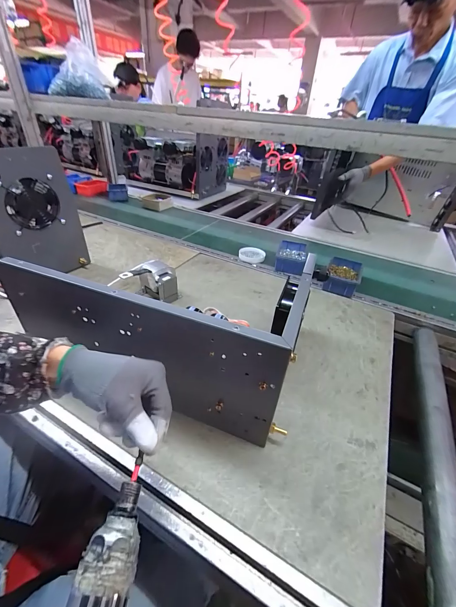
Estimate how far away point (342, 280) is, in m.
0.761
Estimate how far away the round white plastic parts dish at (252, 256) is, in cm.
90.8
